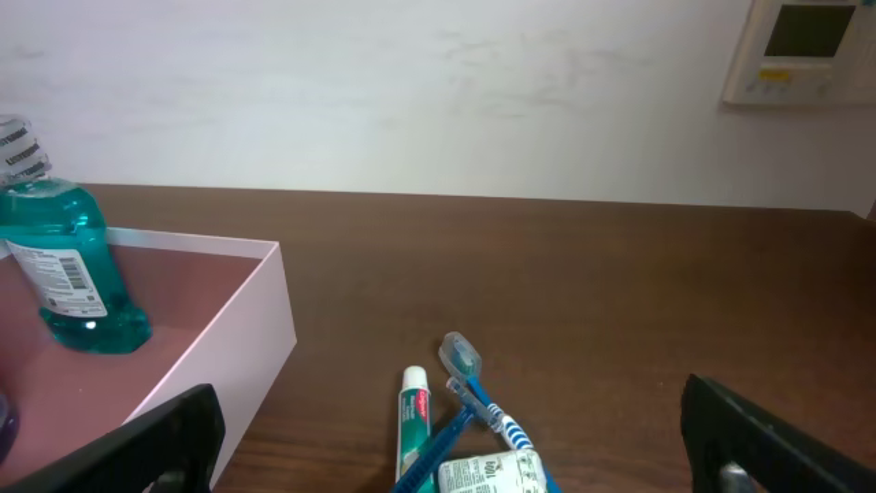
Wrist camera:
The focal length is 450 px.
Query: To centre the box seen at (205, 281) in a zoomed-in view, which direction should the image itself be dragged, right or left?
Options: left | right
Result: right
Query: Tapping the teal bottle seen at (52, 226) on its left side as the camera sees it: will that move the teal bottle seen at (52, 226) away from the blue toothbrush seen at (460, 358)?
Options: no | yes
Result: no
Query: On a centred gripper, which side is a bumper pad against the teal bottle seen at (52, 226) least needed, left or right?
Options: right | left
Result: right
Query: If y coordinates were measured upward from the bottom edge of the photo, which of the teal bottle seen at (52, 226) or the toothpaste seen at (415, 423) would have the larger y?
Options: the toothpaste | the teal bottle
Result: the teal bottle
